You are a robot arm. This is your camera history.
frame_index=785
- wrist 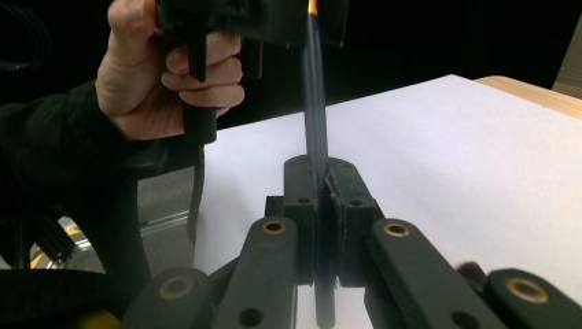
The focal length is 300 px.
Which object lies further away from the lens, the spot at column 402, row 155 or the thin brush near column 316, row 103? The spot at column 402, row 155
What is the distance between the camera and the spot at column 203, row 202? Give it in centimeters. 37 centimetres
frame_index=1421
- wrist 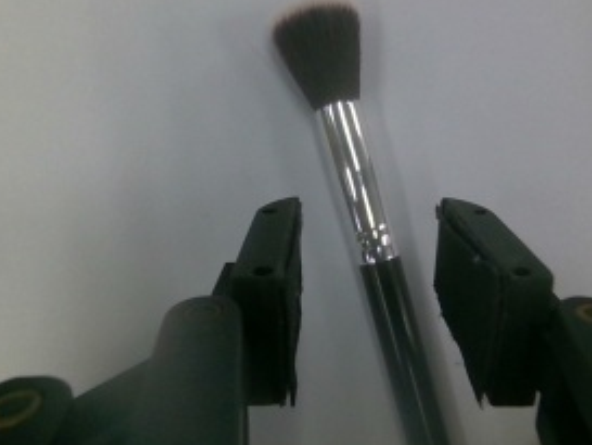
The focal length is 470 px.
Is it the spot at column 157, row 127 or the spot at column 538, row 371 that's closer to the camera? The spot at column 538, row 371
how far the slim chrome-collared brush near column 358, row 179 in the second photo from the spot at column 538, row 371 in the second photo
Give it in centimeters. 8 centimetres
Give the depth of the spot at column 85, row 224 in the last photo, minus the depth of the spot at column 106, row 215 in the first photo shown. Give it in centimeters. -24 centimetres
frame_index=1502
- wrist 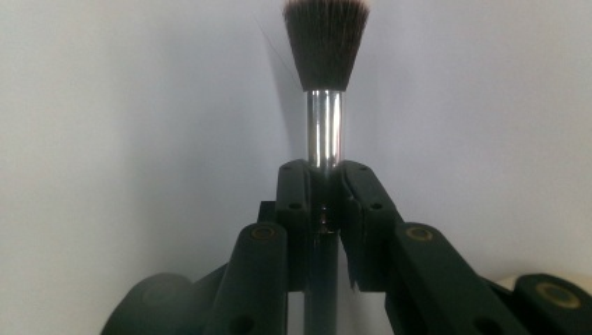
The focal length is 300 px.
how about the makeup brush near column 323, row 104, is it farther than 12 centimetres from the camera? No
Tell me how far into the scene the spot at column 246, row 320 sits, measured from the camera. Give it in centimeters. 5 centimetres
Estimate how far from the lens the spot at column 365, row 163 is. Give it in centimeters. 13 centimetres
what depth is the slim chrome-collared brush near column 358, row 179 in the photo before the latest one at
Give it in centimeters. 14 centimetres
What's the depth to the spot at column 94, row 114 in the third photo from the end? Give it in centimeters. 25 centimetres
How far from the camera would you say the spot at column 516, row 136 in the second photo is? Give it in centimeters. 13 centimetres
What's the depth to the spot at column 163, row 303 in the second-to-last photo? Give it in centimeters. 15 centimetres
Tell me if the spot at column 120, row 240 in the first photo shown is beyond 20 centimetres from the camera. Yes
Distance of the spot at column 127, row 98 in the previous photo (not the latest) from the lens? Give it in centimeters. 15 centimetres
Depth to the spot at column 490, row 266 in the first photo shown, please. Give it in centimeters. 23 centimetres
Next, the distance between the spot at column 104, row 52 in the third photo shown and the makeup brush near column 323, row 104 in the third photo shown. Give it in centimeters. 10 centimetres
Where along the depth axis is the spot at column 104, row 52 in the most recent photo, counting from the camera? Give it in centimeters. 13 centimetres
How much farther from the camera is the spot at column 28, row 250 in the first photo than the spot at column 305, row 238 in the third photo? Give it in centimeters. 99 centimetres
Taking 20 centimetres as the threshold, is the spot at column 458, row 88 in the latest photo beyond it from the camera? No
